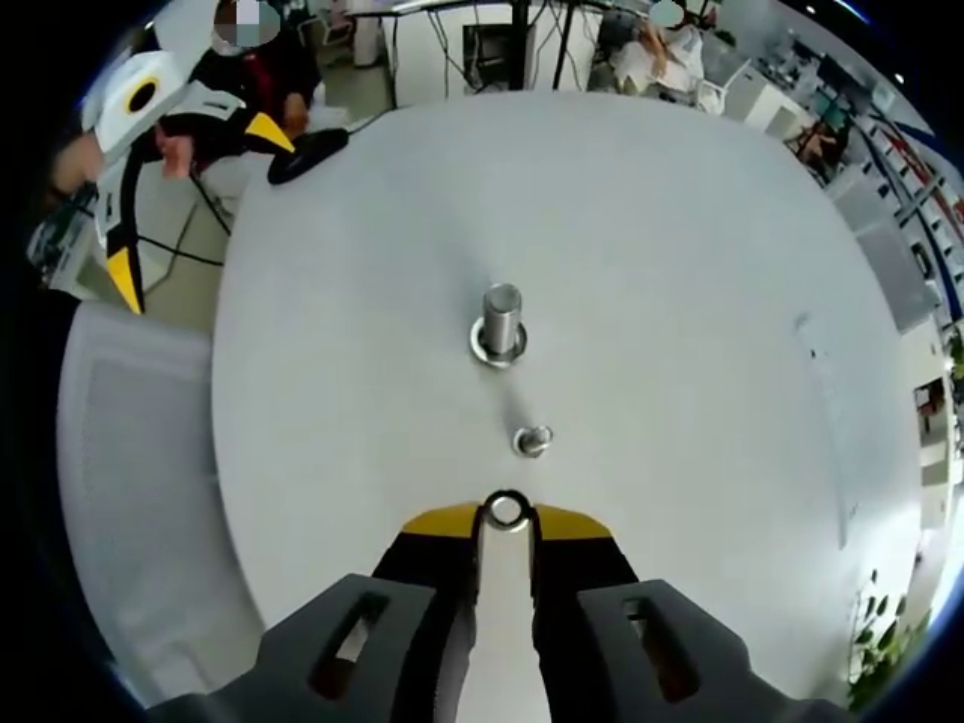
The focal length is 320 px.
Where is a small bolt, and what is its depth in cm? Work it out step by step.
Pixel: (530, 440)
Endpoints: (512, 442), (552, 442)
Span in the image = 552 - 512 = 40 px
Physical span ≈ 2.5 cm
Distance = focal length * physical span / span in the image = 320 * 2.5 / 40 = 20.0 cm
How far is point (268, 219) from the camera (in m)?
0.258
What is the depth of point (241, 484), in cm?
17.9
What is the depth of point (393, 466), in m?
0.189
